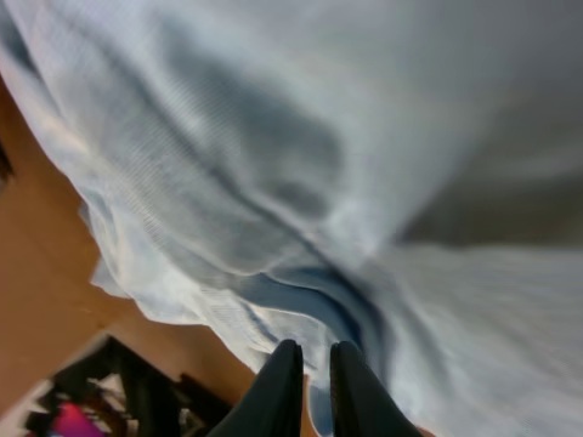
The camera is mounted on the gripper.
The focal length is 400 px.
Prompt: I wonder if the spot at (20, 177) is further away from the camera than the spot at (477, 419).
Response: Yes

Prompt: Estimate depth: the spot at (26, 54). [cm] Digits only.
Response: 18.0

Prompt: Which object lies further away from the lens, the spot at (572, 278) or the spot at (66, 92)?
Response: spot at (66, 92)

Prompt: Please report the distance between the lens and the spot at (191, 396). [cm] Digits only.
Response: 48.7

Prompt: Guess how far the spot at (43, 95) is from the lens. [cm] Digits only.
Response: 18.7

Prompt: Between the spot at (66, 92) and the spot at (191, 396), how far is it, in cm? Digits only.
Response: 41.4

